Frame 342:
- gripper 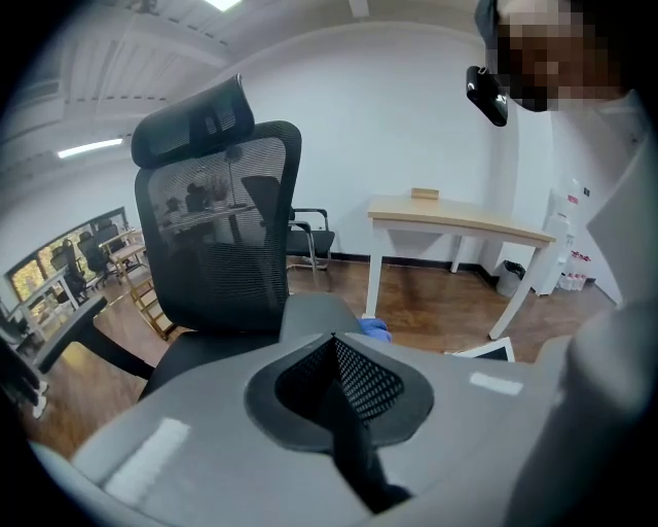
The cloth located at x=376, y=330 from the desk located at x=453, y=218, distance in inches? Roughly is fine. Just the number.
22
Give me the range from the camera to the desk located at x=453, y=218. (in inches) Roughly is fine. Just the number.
19
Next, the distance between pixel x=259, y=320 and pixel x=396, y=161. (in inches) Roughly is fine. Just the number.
61
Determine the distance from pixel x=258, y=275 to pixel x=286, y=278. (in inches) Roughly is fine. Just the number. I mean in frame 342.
3
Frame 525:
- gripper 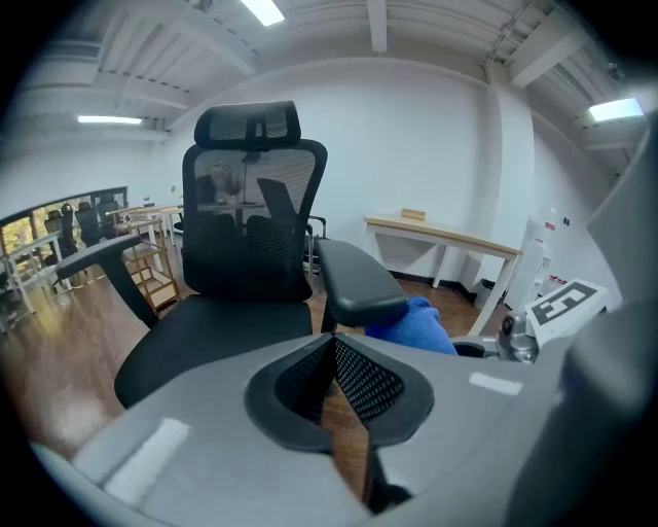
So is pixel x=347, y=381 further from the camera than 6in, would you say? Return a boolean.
false
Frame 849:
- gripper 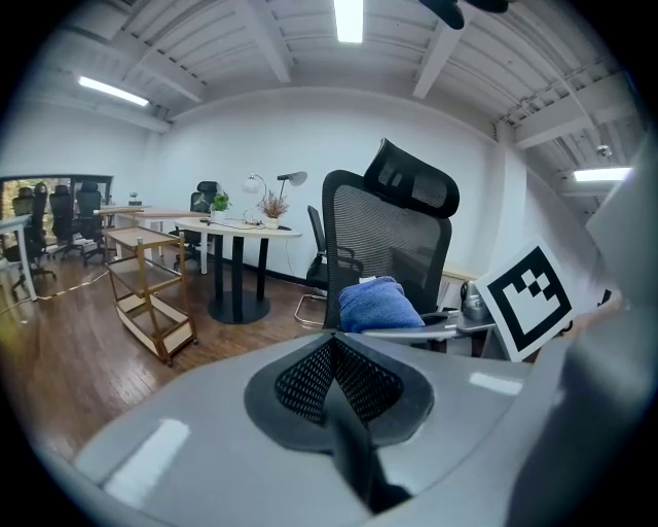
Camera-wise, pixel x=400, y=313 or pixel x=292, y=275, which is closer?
pixel x=400, y=313
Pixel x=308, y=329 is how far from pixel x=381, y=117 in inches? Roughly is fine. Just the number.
95
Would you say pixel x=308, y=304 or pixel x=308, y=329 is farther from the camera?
pixel x=308, y=304
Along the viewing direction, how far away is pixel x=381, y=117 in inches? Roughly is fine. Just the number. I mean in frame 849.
56
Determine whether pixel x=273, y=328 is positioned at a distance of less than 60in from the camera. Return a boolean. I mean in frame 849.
true
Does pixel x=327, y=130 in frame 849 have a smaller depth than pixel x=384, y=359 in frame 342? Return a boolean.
false
